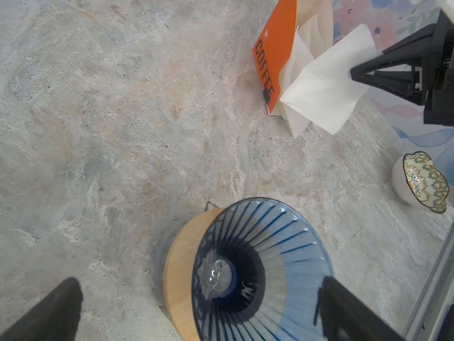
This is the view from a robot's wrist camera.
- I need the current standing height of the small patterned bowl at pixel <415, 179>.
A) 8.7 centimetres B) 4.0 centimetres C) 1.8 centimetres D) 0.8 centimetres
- B) 4.0 centimetres
